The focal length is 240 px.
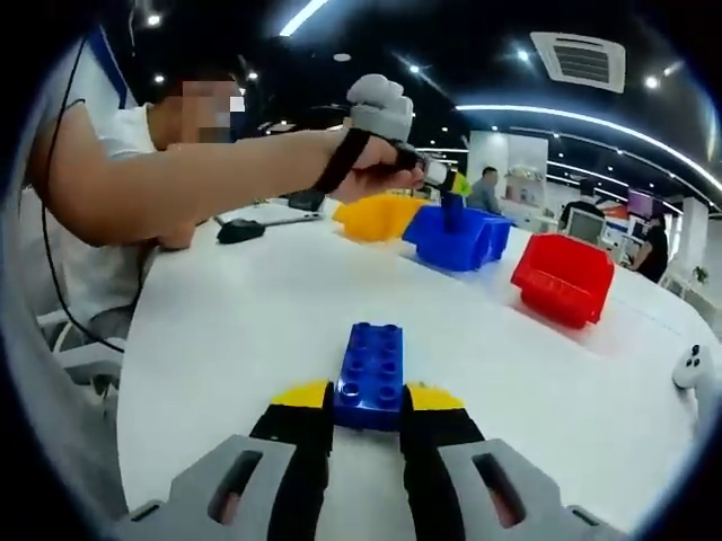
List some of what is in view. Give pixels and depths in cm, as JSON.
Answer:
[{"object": "blue block", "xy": [371, 375], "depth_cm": 10.8}]

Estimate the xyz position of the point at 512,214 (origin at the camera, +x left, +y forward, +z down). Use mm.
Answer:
(-1897, 2603, -746)

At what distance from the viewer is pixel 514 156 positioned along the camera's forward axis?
308.6 cm

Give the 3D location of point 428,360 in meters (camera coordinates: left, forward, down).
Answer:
(-0.042, 0.150, 0.060)

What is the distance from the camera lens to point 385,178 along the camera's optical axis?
23.4 cm

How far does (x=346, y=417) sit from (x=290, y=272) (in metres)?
0.21

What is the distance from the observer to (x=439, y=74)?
2374mm

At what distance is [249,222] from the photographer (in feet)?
1.37

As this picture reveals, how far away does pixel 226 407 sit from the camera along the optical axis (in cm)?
9.7

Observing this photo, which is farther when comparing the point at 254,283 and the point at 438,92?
the point at 438,92

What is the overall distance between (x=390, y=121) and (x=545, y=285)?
9.24 inches

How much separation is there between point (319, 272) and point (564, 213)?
2.69m

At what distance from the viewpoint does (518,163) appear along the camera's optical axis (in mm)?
3060

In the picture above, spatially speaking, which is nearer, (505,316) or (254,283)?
(505,316)

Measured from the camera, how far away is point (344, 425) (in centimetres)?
9.4

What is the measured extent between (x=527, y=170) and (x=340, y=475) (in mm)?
4264

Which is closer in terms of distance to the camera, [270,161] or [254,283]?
[270,161]

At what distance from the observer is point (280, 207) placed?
71.6cm
